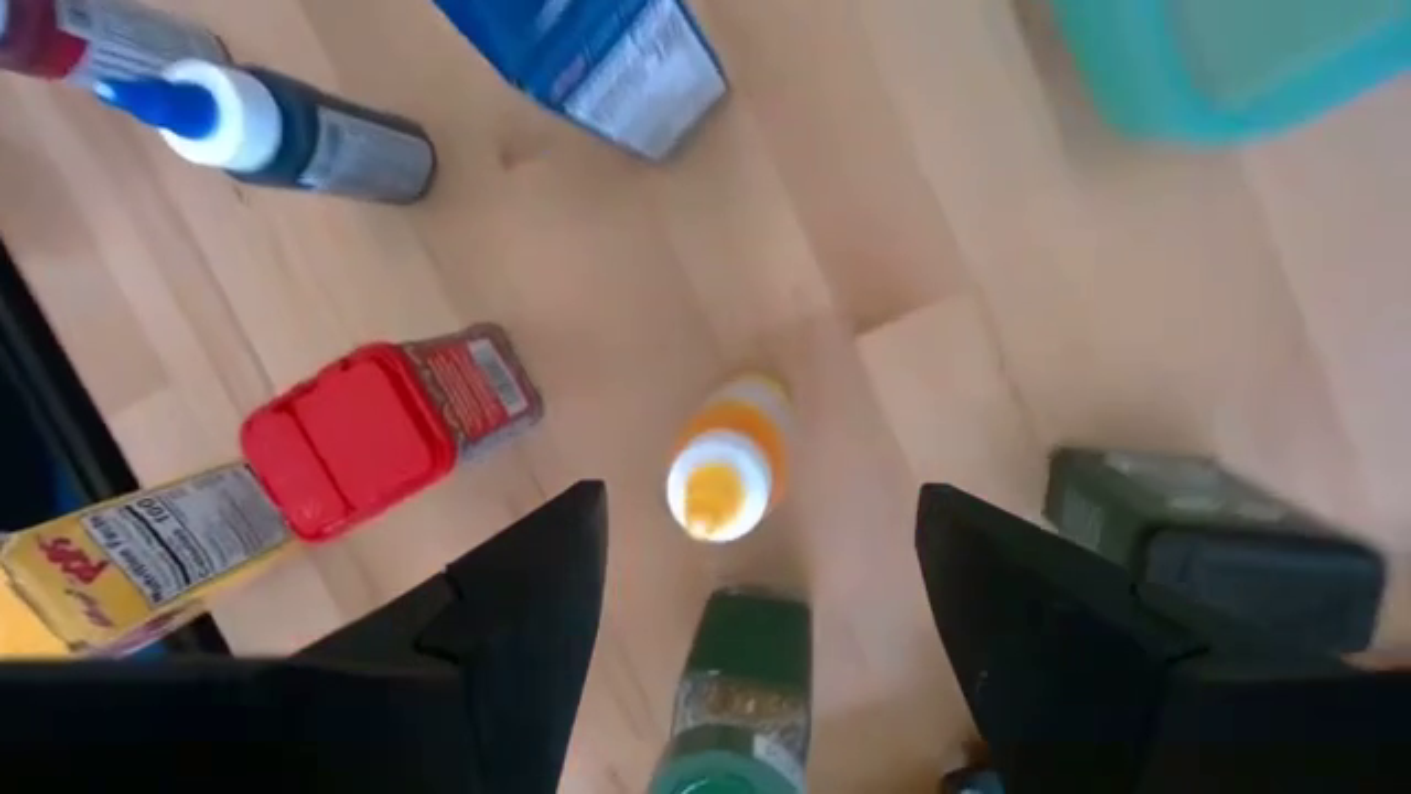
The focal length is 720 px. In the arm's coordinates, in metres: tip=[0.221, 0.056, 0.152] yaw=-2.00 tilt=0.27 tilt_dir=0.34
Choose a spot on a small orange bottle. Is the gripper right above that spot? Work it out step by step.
Small orange bottle: pixel (728, 477)
Where the gripper would land: (815, 368)
Gap right in the picture: about -0.018 m
Gap up in the picture: about -0.015 m
Picture right, in the arm's axes = (cos(yaw), sin(yaw)) = (cos(-2.00), sin(-2.00)) = (-0.416, -0.909)
Picture up, in the arm's axes = (-sin(yaw), cos(yaw)) = (0.909, -0.416)
Move = gap right * picture right + gap up * picture up = -0.018 * (-0.416, -0.909) + (-0.015) * (0.909, -0.416) = (-0.006, 0.023) m
New position = tip + move = (0.221, 0.056) + (-0.006, 0.023) = (0.215, 0.079) m
Distance to move = sqrt((-0.006)^2 + 0.023^2) = 0.024 m
Lined up (within 0.02 m)? 0.024 >= 0.02, so no
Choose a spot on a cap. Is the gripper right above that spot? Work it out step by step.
Cap: pixel (345, 442)
Where the gripper would land: (815, 368)
Gap right in the picture: about -0.138 m
Gap up in the picture: about -0.015 m
Picture right, in the arm's axes = (cos(yaw), sin(yaw)) = (cos(-2.00), sin(-2.00)) = (-0.416, -0.909)
Picture up, in the arm's axes = (-sin(yaw), cos(yaw)) = (0.909, -0.416)
Move = gap right * picture right + gap up * picture up = -0.138 * (-0.416, -0.909) + (-0.015) * (0.909, -0.416) = (0.044, 0.132) m
New position = tip + move = (0.221, 0.056) + (0.044, 0.132) = (0.265, 0.188) m
Distance to move = sqrt(0.044^2 + 0.132^2) = 0.139 m
Lined up (within 0.02 m)? 0.139 >= 0.02, so no
